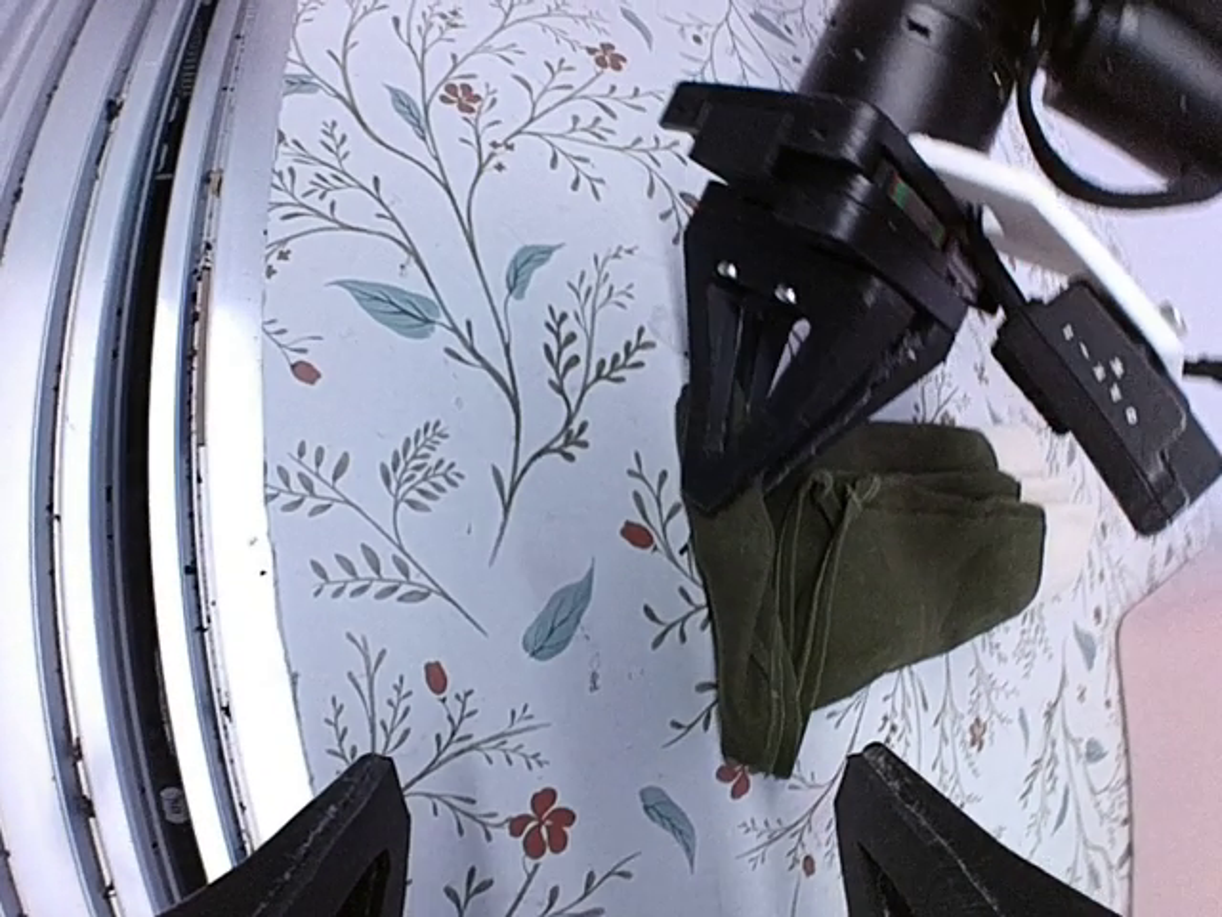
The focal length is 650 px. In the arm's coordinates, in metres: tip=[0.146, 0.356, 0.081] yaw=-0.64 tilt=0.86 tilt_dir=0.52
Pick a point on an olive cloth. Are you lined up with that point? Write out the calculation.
Olive cloth: pixel (898, 545)
Spot straight below the gripper: (503, 741)
Error right in the image ≈ 0.130 m
Error up in the image ≈ 0.055 m
Image right, in the arm's axes = (cos(yaw), sin(yaw)) = (cos(-0.64), sin(-0.64)) = (0.802, -0.597)
Image up, in the arm's axes = (-sin(yaw), cos(yaw)) = (0.597, 0.802)
Move = error right × image right + error up × image up = 0.130 × (0.802, -0.597) + 0.055 × (0.597, 0.802) = (0.137, -0.033) m
Goal = tip + move = (0.146, 0.356) + (0.137, -0.033) = (0.283, 0.323) m
Length of the move = √(0.137² + (-0.033)²) = 0.141 m
Lined up (within 0.02 m)? 0.141 ≥ 0.02, so no
